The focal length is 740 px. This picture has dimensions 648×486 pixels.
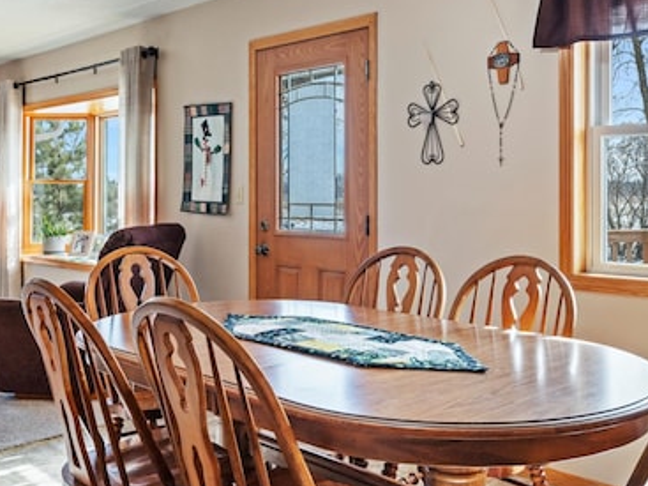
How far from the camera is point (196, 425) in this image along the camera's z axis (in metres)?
1.47

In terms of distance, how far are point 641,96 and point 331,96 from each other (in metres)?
1.69

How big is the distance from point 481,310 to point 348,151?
1138 millimetres

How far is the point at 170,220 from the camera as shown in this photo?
17.2ft

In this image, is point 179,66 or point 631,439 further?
point 179,66

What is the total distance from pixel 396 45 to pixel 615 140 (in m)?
1.21

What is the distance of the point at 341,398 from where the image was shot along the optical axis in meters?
1.55

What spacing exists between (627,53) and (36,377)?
3491 millimetres

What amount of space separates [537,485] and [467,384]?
0.86m

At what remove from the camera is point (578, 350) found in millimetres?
1973

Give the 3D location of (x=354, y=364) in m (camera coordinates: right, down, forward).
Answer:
(0.08, 0.30, 1.84)

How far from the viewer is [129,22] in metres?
5.46

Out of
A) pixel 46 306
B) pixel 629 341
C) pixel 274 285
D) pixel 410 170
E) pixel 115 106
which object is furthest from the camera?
pixel 115 106

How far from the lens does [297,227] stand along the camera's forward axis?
14.0 feet

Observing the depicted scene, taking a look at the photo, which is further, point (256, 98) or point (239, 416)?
point (256, 98)

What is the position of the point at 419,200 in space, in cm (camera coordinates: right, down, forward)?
(47, -21, 360)

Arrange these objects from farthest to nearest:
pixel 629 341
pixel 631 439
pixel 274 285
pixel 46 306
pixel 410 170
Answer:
pixel 274 285 > pixel 410 170 > pixel 629 341 > pixel 46 306 > pixel 631 439

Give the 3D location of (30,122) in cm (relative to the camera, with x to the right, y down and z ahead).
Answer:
(-272, -112, 698)

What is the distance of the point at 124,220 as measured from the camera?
5.36 meters

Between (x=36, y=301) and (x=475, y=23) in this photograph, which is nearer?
(x=36, y=301)

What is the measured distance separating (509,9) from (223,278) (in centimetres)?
250

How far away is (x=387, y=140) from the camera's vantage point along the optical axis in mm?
3723

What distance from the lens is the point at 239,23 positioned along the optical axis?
15.0 feet
